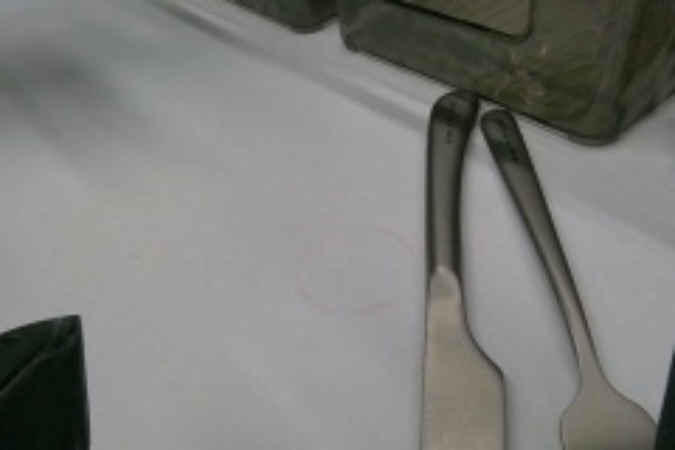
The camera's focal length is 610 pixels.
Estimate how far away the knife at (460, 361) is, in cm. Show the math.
Real size ~ 1.7 cm
Edge pixels: (425, 360), (490, 362)
Size in the image = sqrt((490 - 425)**2 + (362 - 360)**2) = 65 px
Depth = focal length * real size / size in the image = 610 * 1.7 / 65 = 16.0 cm
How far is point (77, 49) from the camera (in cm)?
36.5
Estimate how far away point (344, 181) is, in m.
0.232
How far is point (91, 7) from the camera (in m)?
0.410
